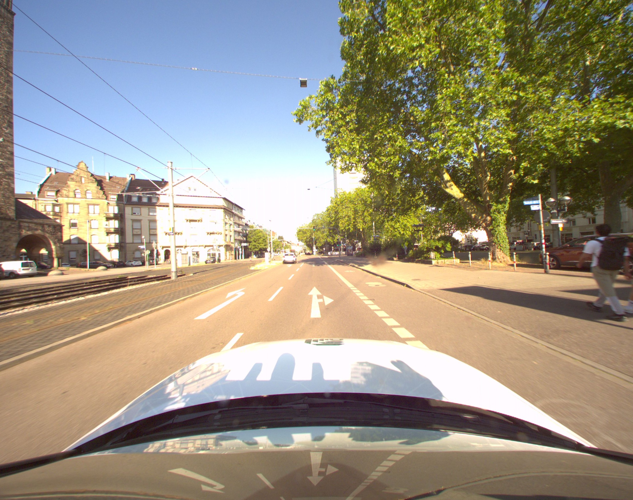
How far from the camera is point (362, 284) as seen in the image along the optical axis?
11461 millimetres

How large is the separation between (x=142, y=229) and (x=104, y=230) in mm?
7181

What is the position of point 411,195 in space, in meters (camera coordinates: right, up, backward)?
(9.49, 5.50, -24.71)

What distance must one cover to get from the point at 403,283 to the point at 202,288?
29.7 ft

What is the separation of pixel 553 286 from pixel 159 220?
74.5 meters

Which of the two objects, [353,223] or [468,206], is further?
[353,223]

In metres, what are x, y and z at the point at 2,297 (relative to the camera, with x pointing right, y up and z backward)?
(-15.27, -2.32, -11.36)

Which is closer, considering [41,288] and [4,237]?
[41,288]

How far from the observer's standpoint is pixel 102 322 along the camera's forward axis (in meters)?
5.39

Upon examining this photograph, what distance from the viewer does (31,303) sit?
9.66m

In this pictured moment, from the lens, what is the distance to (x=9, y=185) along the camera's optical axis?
28688 mm

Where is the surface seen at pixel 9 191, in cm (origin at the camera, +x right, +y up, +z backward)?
(-3767, 686, -2862)

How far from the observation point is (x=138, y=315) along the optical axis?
5.82 metres

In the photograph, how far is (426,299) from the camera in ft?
25.4

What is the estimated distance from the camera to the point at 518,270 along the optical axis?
1245cm

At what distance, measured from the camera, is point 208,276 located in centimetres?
1801

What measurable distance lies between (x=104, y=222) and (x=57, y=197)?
9911 millimetres

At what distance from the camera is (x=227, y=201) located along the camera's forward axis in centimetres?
7388

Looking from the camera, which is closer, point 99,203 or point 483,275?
point 483,275

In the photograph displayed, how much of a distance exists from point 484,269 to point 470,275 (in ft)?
9.29

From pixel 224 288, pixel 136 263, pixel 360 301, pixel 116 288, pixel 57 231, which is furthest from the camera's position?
pixel 136 263

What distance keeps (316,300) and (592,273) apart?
6437 millimetres

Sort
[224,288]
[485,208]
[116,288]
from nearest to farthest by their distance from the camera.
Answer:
1. [224,288]
2. [116,288]
3. [485,208]
